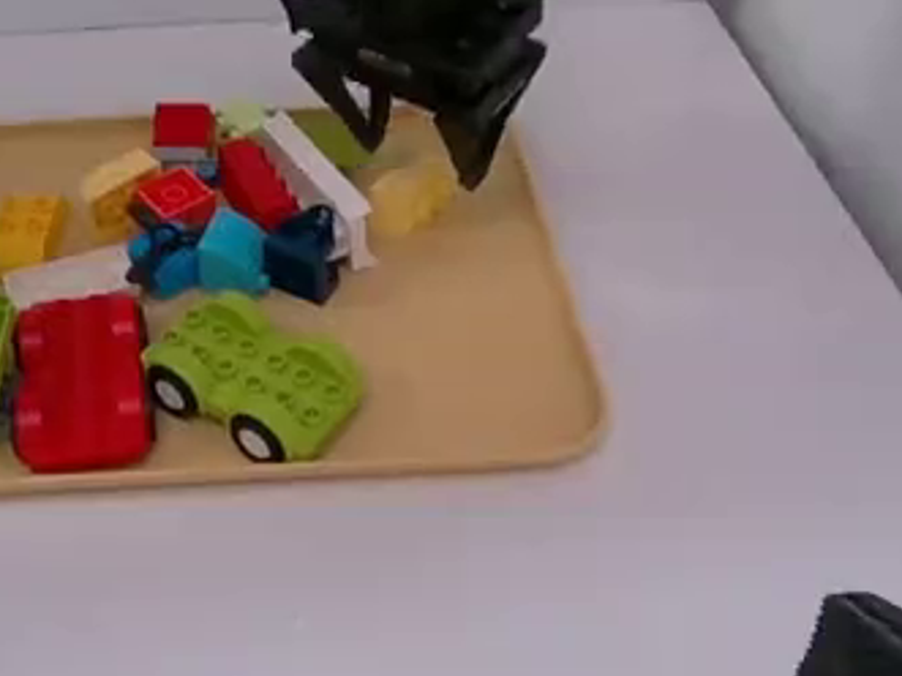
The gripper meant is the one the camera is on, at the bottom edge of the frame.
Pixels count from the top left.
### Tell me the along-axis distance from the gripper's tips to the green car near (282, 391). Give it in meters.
about 0.334 meters

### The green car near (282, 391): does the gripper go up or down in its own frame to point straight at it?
down

